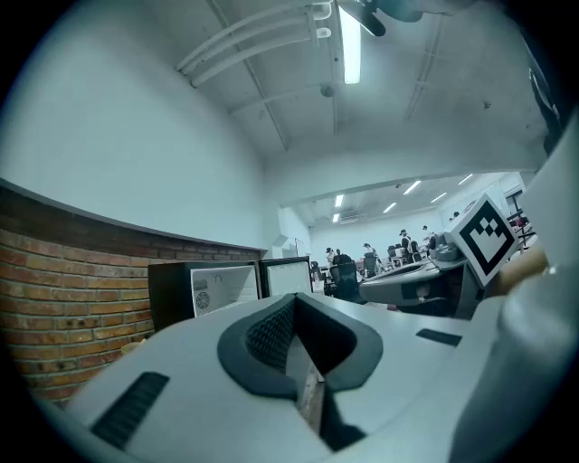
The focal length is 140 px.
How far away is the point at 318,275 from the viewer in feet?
9.87

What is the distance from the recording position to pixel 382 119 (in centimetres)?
190.5

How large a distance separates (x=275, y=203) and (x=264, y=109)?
4.552 ft

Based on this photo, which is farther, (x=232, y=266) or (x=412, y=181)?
(x=412, y=181)

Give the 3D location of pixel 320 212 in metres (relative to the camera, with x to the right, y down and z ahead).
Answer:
(1.022, -0.627, 4.564)

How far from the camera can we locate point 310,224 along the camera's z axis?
196.14 inches

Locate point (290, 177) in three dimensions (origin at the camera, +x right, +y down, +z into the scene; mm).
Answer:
(3, -901, 2240)

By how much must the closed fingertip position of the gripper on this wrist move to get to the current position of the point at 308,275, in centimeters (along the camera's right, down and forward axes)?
(12.4, 27.3, 84.7)

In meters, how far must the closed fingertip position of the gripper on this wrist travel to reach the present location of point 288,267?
0.76

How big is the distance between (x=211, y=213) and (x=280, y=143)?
6.211ft

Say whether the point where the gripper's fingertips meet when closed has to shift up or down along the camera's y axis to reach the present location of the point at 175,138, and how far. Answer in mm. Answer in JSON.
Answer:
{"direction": "up", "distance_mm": 704}

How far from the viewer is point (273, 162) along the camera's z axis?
2.40 meters

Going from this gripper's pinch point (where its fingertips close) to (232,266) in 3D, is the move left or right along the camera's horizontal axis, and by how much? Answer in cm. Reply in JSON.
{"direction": "left", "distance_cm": 26.2}

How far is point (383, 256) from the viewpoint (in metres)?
4.27

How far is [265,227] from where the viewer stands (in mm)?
2098

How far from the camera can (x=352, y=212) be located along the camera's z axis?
464.4cm

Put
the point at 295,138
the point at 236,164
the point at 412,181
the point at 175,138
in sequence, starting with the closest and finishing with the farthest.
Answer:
the point at 175,138 < the point at 236,164 < the point at 412,181 < the point at 295,138

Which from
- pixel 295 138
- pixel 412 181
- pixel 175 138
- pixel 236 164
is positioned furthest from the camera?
pixel 295 138

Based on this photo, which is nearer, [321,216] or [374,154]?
[374,154]

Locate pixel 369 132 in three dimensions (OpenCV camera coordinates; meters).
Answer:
(1.429, -1.781, 1.961)

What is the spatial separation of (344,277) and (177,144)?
2993 mm

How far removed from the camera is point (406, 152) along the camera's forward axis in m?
1.72

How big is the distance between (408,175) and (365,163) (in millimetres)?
733

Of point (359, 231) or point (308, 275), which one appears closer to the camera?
point (308, 275)

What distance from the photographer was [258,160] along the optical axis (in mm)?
2196

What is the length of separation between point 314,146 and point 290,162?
1.697 ft

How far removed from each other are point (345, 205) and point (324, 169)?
2.72 metres
